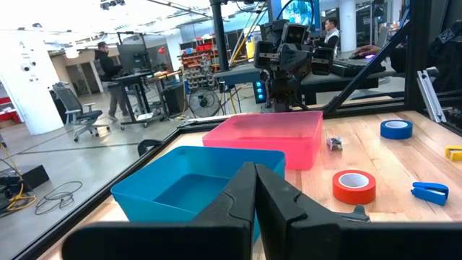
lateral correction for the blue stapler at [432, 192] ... right
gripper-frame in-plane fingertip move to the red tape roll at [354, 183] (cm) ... 18.2 to the right, 14.7 down
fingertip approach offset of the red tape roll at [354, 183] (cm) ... 22.5
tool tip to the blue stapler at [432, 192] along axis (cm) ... 17.6
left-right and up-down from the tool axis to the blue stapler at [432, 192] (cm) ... 26.3 to the right, 13.1 down
